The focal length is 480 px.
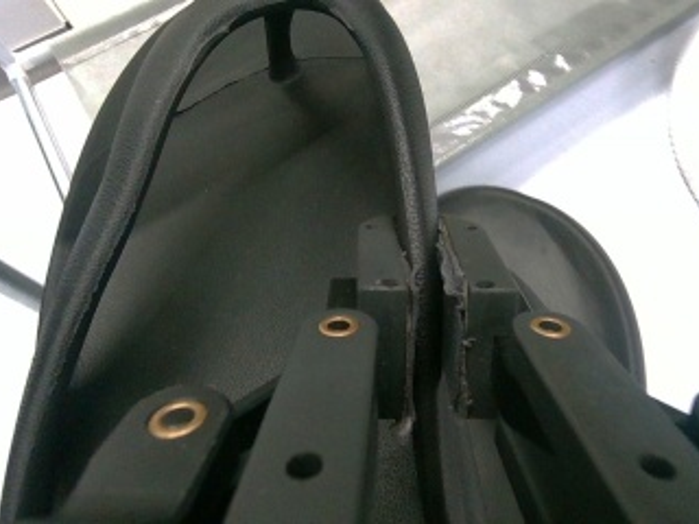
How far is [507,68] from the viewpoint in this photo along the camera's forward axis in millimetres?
281

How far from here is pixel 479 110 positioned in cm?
26.9

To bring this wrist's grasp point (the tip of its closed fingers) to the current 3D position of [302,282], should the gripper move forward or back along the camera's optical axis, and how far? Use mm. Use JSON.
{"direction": "forward", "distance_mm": 22}

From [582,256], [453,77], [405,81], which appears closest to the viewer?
[405,81]

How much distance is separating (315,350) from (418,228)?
0.04m

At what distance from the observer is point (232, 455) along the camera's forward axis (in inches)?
2.47

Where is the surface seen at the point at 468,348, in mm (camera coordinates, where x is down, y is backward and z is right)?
(15, -83, 21)

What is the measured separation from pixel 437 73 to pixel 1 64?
0.30 m

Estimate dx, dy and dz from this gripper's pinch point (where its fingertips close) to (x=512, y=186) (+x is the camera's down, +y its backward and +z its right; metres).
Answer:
(-0.036, -0.141, 0.074)

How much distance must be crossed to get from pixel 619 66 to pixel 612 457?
29.7 centimetres

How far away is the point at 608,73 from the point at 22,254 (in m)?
0.36

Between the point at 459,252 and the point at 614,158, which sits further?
the point at 614,158

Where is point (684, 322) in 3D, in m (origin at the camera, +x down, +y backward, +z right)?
(0.027, -0.200, 0.151)

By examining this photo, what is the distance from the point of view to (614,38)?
27.9 centimetres

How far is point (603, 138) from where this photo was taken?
0.827ft

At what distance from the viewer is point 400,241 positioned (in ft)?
0.35

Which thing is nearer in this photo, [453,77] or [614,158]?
[614,158]

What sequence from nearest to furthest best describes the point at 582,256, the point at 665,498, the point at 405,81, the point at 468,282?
the point at 665,498, the point at 468,282, the point at 405,81, the point at 582,256

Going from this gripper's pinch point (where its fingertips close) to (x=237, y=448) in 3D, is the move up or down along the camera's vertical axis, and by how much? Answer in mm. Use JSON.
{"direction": "down", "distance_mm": 30}

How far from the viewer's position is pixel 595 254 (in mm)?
199

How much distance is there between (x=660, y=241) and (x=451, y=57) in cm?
16.5

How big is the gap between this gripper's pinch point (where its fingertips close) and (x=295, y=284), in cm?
3.7

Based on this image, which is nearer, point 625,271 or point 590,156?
point 625,271

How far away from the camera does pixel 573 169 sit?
247 mm

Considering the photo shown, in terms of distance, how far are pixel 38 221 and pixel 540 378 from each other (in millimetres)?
308

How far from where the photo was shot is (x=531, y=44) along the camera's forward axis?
28.7 centimetres

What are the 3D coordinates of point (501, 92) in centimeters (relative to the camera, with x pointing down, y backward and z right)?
(-10.0, -27.2, 8.9)
